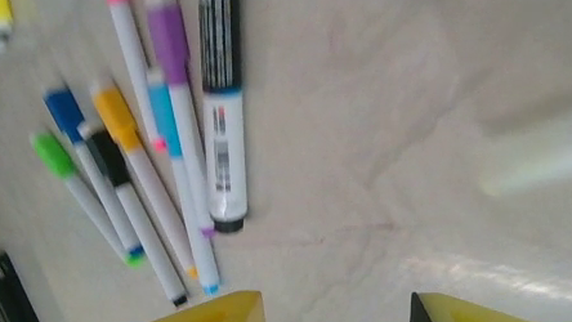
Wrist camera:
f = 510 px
Is this statement true or false: the purple cap at <165, 25> is not to the right of the blue cap at <59, 99>?
=> false
Scanning the image from right to left, is the purple cap at <165, 25> passed before the blue cap at <59, 99>?
=> yes
Which of the purple cap at <165, 25> or the blue cap at <59, 99> has the larger y coordinate if y increases downward in the image?
=> the blue cap
